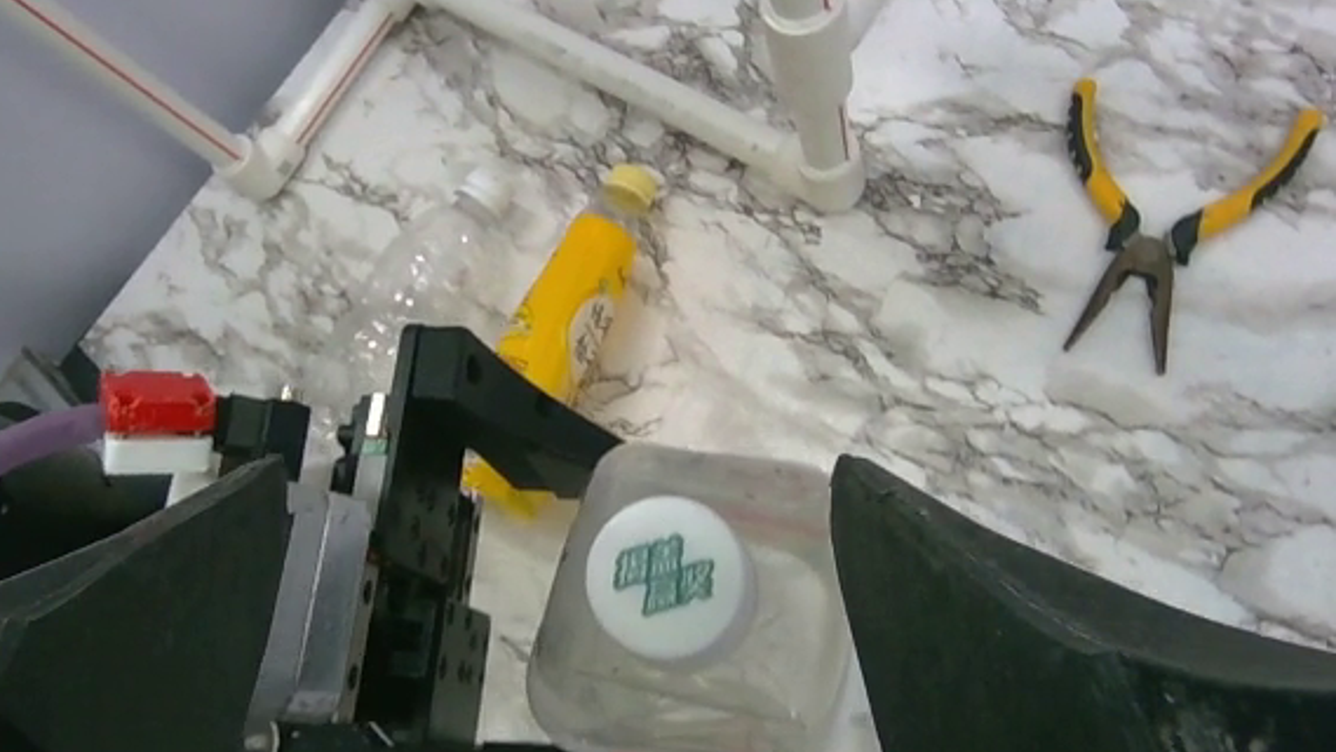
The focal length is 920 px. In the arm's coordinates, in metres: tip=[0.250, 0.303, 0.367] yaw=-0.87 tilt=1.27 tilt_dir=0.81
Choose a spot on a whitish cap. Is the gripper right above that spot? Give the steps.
Whitish cap: pixel (668, 576)
Where the gripper would land: (612, 517)
Offset right in the image ≈ 0.010 m
Offset up in the image ≈ -0.012 m
Image right, in the arm's axes = (cos(yaw), sin(yaw)) = (cos(-0.87), sin(-0.87)) = (0.645, -0.764)
Image up, in the arm's axes = (-sin(yaw), cos(yaw)) = (0.764, 0.645)
Move = offset right · image right + offset up · image up = 0.010 · (0.645, -0.764) + (-0.012) · (0.764, 0.645) = (-0.003, -0.015) m
Target = tip + move = (0.250, 0.303) + (-0.003, -0.015) = (0.247, 0.288) m
Distance to move = √((-0.003)² + (-0.015)²) = 0.015 m
Lined up (within 0.02 m)? 0.015 < 0.02, so yes
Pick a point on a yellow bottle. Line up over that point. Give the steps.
Yellow bottle: pixel (559, 297)
Where the gripper would land: (612, 517)
Offset right in the image ≈ -0.110 m
Offset up in the image ≈ 0.178 m
Image right, in the arm's axes = (cos(yaw), sin(yaw)) = (cos(-0.87), sin(-0.87)) = (0.645, -0.764)
Image up, in the arm's axes = (-sin(yaw), cos(yaw)) = (0.764, 0.645)
Move = offset right · image right + offset up · image up = -0.110 · (0.645, -0.764) + 0.178 · (0.764, 0.645) = (0.065, 0.199) m
Target = tip + move = (0.250, 0.303) + (0.065, 0.199) = (0.315, 0.502) m
Distance to move = √(0.065² + 0.199²) = 0.209 m
Lined up to begin with (within 0.02 m)? 0.209 ≥ 0.02, so no
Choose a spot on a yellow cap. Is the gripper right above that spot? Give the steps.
Yellow cap: pixel (637, 184)
Where the gripper would land: (612, 517)
Offset right in the image ≈ -0.074 m (measured parallel to the ground, though from here the point appears right of the landing spot)
Offset up in the image ≈ 0.260 m
Image right, in the arm's axes = (cos(yaw), sin(yaw)) = (cos(-0.87), sin(-0.87)) = (0.645, -0.764)
Image up, in the arm's axes = (-sin(yaw), cos(yaw)) = (0.764, 0.645)
Move = offset right · image right + offset up · image up = -0.074 · (0.645, -0.764) + 0.260 · (0.764, 0.645) = (0.151, 0.224) m
Target = tip + move = (0.250, 0.303) + (0.151, 0.224) = (0.401, 0.527) m
Distance to move = √(0.151² + 0.224²) = 0.270 m
Lined up (within 0.02 m)? 0.270 ≥ 0.02, so no
